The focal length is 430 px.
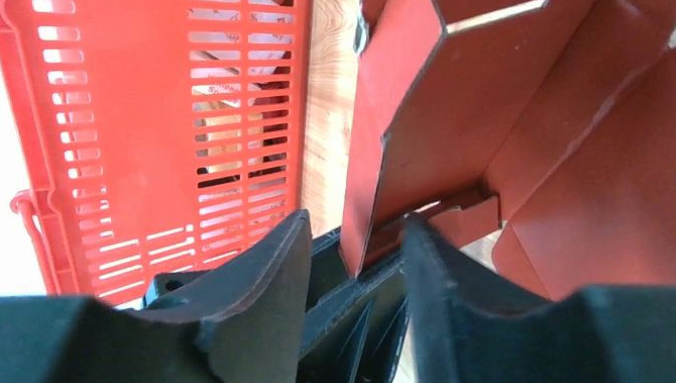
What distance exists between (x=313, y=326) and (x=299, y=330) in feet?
0.194

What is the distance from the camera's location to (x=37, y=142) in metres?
0.324

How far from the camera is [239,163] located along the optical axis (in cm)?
43.0

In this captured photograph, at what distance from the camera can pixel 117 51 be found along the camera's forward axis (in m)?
0.324

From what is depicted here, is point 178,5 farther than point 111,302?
No

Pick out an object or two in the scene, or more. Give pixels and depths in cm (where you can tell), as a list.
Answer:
- basket wall [135, 79]: 34.0 cm
- box [559, 130]

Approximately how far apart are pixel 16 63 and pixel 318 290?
0.262m

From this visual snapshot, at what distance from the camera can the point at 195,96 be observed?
37.1cm

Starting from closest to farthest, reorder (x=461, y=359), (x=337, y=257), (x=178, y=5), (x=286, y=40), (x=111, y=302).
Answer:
(x=461, y=359)
(x=337, y=257)
(x=178, y=5)
(x=286, y=40)
(x=111, y=302)

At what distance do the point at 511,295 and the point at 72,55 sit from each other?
1.124 feet

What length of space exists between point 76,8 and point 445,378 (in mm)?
339

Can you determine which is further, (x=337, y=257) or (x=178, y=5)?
(x=178, y=5)

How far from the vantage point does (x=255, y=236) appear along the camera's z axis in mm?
484

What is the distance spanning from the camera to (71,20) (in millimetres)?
300

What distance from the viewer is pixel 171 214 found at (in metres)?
0.413

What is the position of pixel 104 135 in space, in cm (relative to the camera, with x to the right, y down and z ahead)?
(-18.5, -4.4, 34.9)

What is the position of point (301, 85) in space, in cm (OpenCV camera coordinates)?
(-3.5, -10.4, 42.1)

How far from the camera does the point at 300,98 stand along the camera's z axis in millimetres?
427
